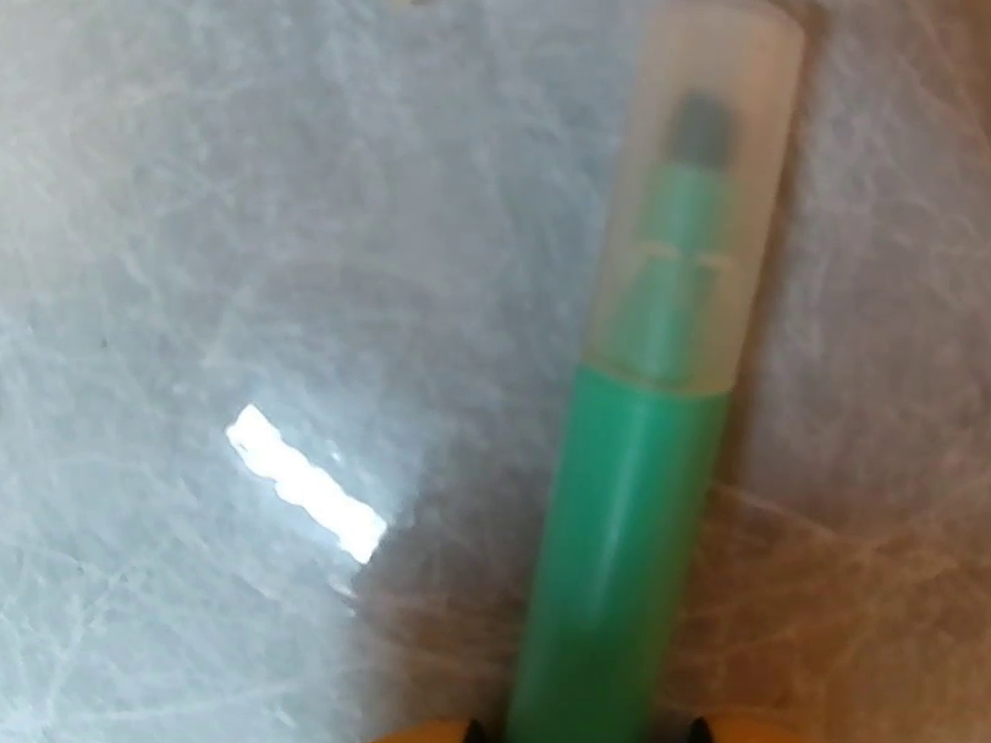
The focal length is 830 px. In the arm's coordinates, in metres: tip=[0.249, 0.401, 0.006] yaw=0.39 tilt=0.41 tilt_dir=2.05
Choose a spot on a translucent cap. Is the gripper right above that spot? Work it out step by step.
Translucent cap: pixel (702, 157)
Spot straight below the gripper: (585, 725)
Gap right in the picture ≈ 0.012 m
Gap up in the picture ≈ 0.065 m
Picture right, in the arm's axes = (cos(yaw), sin(yaw)) = (cos(0.39), sin(0.39)) = (0.925, 0.380)
Picture up, in the arm's axes = (-sin(yaw), cos(yaw)) = (-0.380, 0.925)
Move = gap right × picture right + gap up × picture up = 0.012 × (0.925, 0.380) + 0.065 × (-0.380, 0.925) = (-0.014, 0.065) m
New position = tip + move = (0.249, 0.401) + (-0.014, 0.065) = (0.235, 0.466) m
Distance to move = √((-0.014)² + 0.065²) = 0.066 m
Lined up (within 0.02 m)? 0.066 ≥ 0.02, so no
